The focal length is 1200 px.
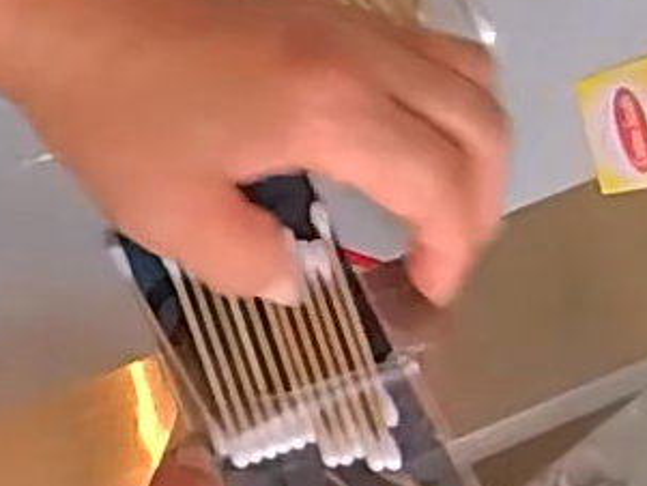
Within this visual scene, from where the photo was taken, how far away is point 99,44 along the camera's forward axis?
277 millimetres

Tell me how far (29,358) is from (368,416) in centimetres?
9.9

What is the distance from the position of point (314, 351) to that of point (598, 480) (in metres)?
0.501

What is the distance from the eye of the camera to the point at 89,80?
27.8cm

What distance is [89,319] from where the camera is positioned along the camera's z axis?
1.133ft

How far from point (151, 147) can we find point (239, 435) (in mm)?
92

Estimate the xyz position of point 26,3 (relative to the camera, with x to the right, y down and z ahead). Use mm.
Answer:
(-68, -55, 276)

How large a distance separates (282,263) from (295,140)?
4.6 cm

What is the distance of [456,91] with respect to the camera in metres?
0.311

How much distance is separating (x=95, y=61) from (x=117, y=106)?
1.1cm

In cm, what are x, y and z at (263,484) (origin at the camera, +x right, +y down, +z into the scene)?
(-1.6, 6.6, 32.4)

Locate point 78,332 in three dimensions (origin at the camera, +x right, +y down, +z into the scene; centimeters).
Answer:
(-7.1, 2.6, 34.4)

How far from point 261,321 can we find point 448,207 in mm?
67

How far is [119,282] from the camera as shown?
0.349 metres

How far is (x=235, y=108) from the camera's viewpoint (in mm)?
275

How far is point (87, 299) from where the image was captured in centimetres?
34.7

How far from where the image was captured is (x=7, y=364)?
1.119ft

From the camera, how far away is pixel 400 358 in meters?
0.339
